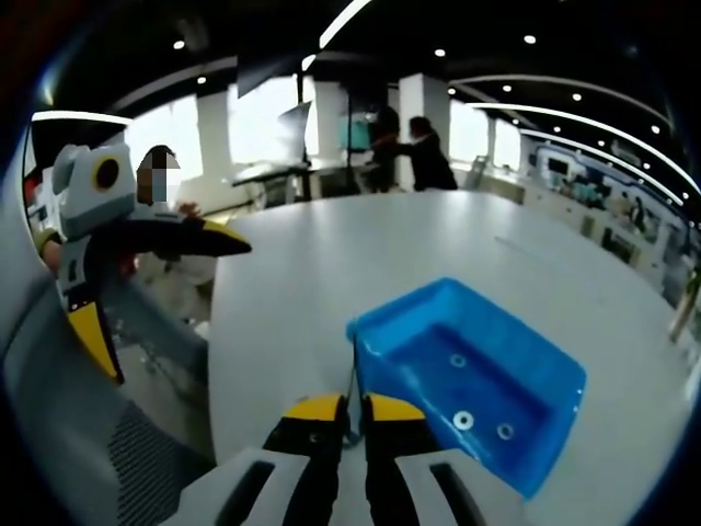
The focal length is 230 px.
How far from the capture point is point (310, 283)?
12.20 inches

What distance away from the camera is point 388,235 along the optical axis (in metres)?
0.452

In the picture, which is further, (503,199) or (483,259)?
(503,199)

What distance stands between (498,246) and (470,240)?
6.9 centimetres

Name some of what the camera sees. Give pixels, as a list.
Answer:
- blue container [532, 467]
- tweezers [352, 368]

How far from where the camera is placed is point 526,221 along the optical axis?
610 millimetres

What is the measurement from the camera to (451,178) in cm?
162.5

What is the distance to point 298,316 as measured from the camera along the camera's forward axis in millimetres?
252

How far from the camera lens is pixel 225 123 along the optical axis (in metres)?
2.701

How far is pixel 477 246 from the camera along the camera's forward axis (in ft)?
1.371

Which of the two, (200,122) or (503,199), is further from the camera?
(200,122)

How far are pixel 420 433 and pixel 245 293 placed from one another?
0.284 meters

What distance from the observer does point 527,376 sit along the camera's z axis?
0.148 meters

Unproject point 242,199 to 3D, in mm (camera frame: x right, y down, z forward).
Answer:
(-1903, -1402, 3510)

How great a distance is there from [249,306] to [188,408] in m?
0.147

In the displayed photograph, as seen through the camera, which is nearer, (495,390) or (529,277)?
(495,390)

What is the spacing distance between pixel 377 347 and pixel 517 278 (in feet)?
0.931

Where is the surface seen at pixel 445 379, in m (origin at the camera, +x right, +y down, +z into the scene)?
(0.078, 0.083, 0.174)
